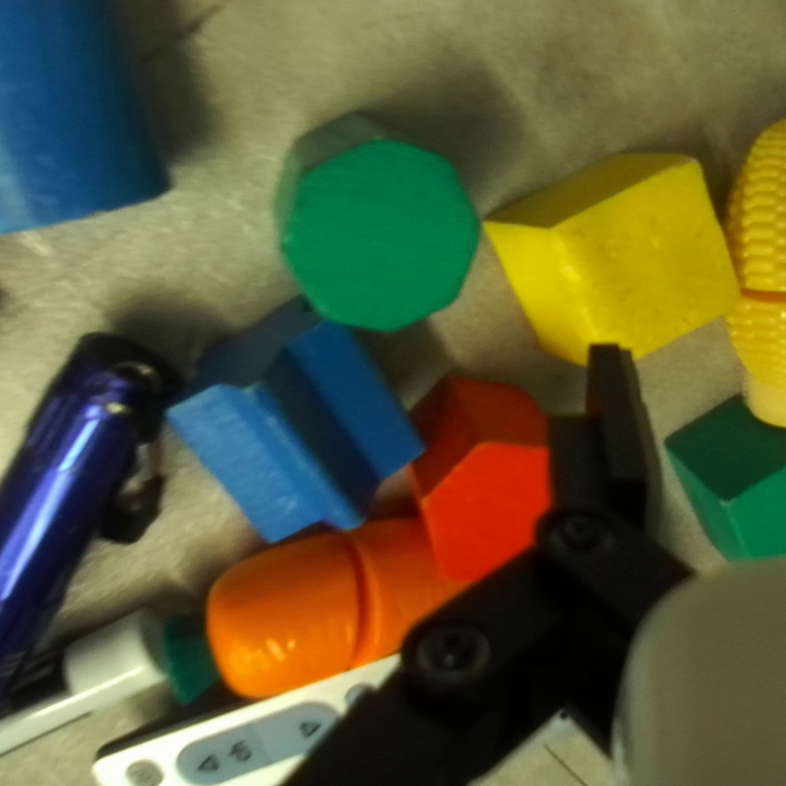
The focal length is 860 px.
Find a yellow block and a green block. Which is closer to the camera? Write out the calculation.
Yellow block: pixel (612, 247), depth ≈ 19.3 cm
Green block: pixel (377, 214), depth ≈ 16.3 cm
Compare the depths: 16.3 < 19.3
Answer: green block
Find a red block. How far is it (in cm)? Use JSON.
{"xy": [478, 471], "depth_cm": 18.9}
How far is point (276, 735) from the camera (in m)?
0.22
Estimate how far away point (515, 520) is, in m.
0.20
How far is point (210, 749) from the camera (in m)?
0.22
